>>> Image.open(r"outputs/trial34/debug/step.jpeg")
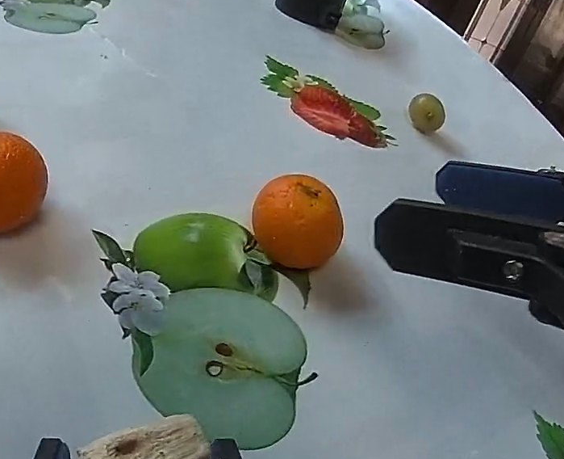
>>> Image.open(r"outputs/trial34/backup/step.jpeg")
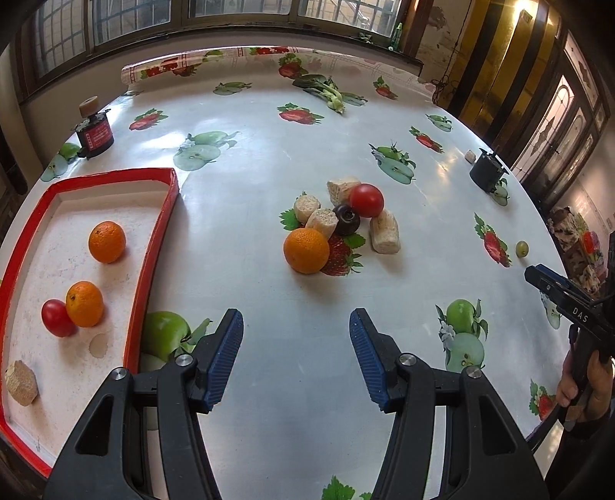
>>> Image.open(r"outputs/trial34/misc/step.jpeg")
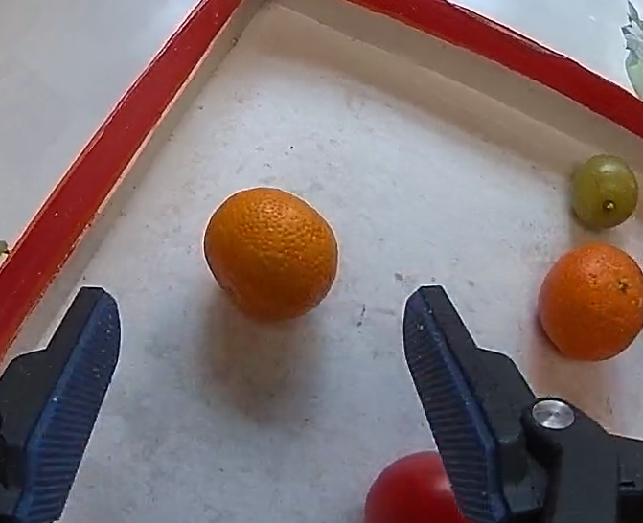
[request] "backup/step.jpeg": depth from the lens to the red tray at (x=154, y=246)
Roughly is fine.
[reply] about 157 millimetres
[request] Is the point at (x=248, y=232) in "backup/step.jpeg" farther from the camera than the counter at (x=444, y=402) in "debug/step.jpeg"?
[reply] yes
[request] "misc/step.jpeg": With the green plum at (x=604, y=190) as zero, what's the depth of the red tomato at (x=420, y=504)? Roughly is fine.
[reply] about -59 millimetres
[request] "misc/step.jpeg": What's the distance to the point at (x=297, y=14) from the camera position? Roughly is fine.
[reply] about 213 millimetres
